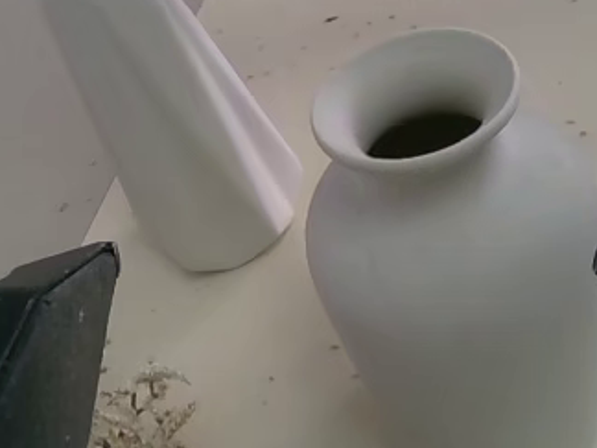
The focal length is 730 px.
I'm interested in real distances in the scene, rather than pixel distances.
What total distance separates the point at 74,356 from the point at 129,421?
0.525 feet

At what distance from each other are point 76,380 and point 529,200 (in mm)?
121

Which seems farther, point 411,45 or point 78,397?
point 411,45

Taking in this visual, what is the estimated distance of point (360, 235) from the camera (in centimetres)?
17.6

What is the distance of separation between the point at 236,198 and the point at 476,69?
16.6cm

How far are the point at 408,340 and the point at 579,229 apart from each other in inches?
1.97

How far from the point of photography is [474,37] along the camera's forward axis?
0.571 ft

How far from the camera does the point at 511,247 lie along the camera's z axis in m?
0.17

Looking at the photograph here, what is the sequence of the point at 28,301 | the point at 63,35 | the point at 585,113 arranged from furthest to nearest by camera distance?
1. the point at 585,113
2. the point at 63,35
3. the point at 28,301

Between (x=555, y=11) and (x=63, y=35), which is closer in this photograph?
(x=63, y=35)

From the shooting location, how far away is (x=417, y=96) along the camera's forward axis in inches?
7.35

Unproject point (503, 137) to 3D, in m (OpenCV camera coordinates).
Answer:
(0.049, -0.021, 0.175)

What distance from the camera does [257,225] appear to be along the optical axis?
13.17 inches

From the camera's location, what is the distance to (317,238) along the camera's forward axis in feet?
0.62

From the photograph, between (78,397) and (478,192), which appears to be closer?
(78,397)

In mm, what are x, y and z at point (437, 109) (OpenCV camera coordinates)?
(36, -29, 185)

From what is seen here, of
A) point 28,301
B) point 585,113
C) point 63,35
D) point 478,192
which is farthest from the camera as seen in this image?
point 585,113

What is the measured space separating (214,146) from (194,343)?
0.09 metres

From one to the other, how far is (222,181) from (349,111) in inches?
5.67

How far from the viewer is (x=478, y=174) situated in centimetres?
16.7

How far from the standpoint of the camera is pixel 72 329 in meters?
0.09

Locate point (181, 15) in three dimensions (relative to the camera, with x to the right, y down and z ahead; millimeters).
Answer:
(-46, -82, 284)

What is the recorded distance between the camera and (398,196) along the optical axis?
16.8 centimetres
